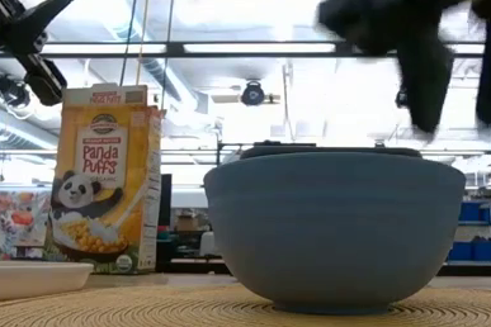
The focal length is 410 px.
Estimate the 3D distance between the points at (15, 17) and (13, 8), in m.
0.009
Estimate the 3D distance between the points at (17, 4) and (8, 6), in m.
0.01
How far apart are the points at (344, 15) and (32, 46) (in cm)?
30.5
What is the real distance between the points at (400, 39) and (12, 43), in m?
0.37
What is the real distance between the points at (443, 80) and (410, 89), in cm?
2.6
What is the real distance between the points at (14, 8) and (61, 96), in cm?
11.8
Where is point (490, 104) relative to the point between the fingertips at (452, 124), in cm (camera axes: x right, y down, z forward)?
1.0, -0.5, -1.9
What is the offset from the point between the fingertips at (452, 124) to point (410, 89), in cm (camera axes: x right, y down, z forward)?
-1.6, -2.1, 1.5
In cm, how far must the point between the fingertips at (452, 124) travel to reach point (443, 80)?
4.0
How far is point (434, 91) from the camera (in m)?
0.22
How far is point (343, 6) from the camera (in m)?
0.24
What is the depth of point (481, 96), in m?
0.18
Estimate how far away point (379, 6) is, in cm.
22.3
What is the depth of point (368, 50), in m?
0.29
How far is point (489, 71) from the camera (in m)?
0.18
